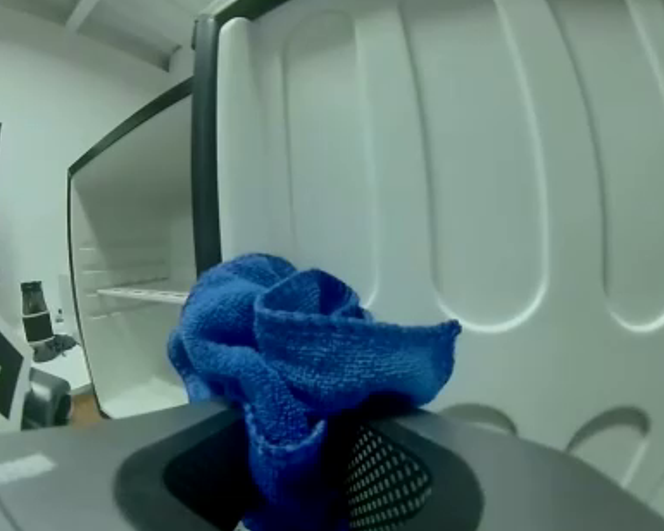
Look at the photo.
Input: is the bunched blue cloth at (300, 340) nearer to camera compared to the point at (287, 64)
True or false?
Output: true
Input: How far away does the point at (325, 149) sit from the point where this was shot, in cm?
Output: 10.8
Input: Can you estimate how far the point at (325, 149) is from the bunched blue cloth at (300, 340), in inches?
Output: 3.1
